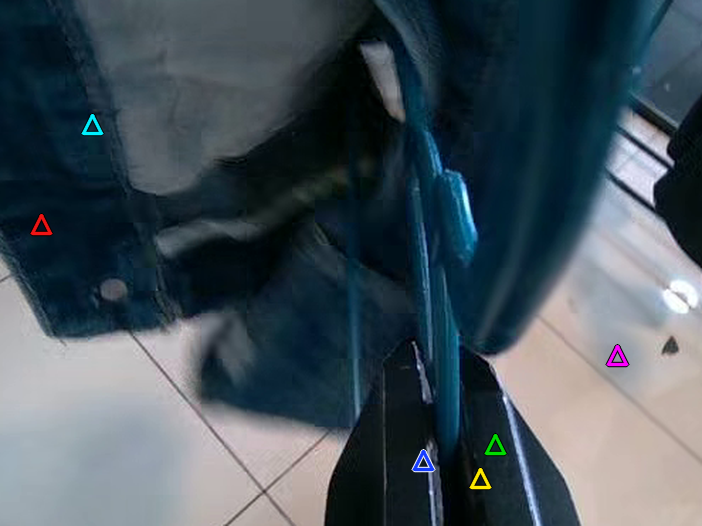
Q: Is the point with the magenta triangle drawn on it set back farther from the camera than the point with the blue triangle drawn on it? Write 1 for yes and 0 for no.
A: 1
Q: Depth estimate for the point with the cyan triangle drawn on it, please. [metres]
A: 0.172
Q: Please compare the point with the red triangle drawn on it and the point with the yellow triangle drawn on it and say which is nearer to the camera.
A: point with the yellow triangle drawn on it
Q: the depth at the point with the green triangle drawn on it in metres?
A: 0.071
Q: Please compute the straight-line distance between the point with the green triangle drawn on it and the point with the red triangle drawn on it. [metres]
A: 0.175
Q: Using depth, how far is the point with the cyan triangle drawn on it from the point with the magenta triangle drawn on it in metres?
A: 0.992
